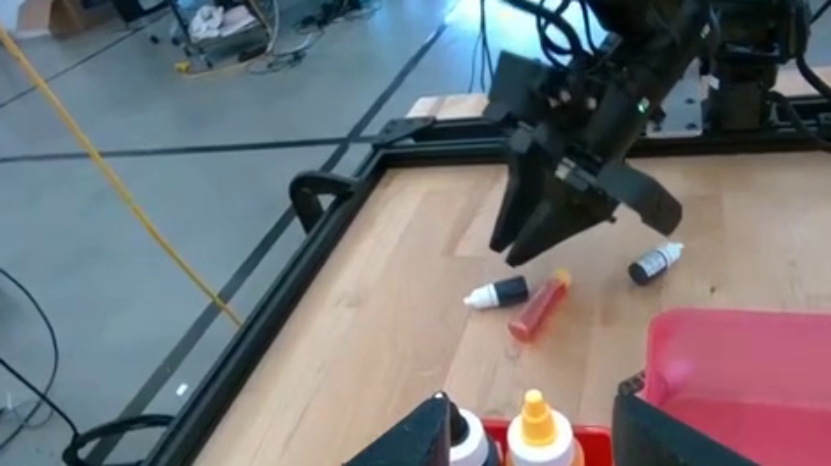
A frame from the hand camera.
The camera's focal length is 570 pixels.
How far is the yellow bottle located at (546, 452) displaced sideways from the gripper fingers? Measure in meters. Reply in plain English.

Taken left-right from the claw, the yellow bottle located at (546, 452) is located 0.018 meters to the right.

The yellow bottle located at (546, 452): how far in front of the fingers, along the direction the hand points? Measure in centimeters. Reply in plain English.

Looking down the gripper's axis, the fingertips are behind the yellow bottle located at (546, 452) by 9.7 centimeters.

